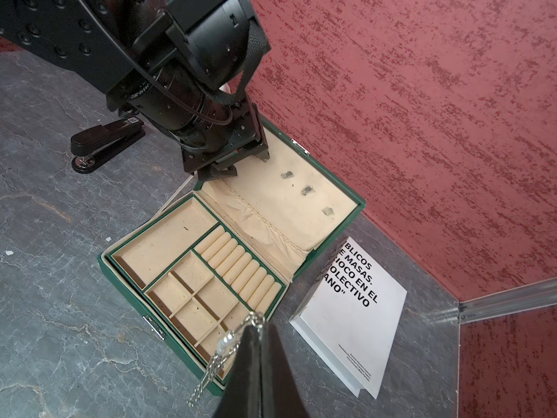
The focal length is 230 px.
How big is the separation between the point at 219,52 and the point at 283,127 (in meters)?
0.554

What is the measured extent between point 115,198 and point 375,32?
58.1cm

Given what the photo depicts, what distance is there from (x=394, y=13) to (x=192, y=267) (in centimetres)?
55.8

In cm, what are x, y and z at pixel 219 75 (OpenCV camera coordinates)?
(-4.8, -9.9, 18.1)

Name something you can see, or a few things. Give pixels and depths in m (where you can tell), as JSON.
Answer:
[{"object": "bench", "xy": [17, 216], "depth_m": 0.310}, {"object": "jewelry chain", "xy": [217, 358]}, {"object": "open jewelry box", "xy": [162, 242], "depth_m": 0.348}]

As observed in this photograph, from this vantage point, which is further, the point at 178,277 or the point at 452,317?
the point at 452,317

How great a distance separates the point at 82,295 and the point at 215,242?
193 mm

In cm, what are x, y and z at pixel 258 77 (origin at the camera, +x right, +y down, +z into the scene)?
(-6.0, -35.1, 66.2)

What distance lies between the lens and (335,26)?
1.672 feet

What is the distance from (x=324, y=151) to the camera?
26.50 inches

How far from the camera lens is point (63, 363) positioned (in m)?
0.264

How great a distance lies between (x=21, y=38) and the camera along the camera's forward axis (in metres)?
0.120

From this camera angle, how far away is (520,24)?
1.291 feet

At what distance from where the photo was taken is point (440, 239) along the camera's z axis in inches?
24.98

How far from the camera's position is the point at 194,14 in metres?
0.154

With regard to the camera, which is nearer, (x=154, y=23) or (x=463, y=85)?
(x=154, y=23)

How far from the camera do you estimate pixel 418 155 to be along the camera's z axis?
22.10 inches

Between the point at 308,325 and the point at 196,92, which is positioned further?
the point at 308,325
